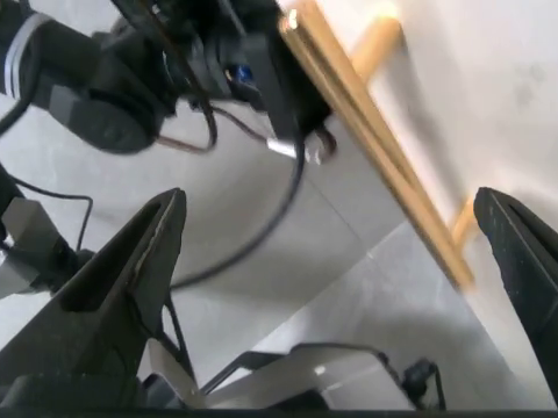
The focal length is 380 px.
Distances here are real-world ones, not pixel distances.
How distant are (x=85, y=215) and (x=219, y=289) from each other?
327mm

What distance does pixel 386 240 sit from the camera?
93.7 centimetres

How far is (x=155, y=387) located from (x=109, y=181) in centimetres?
37.8

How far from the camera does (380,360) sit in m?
0.566

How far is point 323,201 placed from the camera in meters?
0.830

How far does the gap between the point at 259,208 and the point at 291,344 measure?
0.392 meters

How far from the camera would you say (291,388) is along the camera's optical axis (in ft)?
1.984

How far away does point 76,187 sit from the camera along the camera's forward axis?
0.672 m

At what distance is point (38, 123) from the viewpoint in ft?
2.014

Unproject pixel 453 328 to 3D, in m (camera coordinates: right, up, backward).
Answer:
(0.345, -0.235, -0.728)

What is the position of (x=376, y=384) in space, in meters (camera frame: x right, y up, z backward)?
(0.142, -0.257, -0.546)

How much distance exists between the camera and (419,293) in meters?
0.814

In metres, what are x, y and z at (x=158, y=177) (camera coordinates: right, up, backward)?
(-0.216, 0.058, -0.703)

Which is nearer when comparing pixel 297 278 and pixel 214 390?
pixel 214 390

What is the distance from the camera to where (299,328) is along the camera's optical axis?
974mm

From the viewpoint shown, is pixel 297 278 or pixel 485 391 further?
pixel 297 278

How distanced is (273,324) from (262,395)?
383mm

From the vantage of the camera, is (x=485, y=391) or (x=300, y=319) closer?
(x=485, y=391)

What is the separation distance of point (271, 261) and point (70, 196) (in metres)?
0.426

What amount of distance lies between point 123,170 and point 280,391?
458mm

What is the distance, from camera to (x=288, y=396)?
0.600 metres
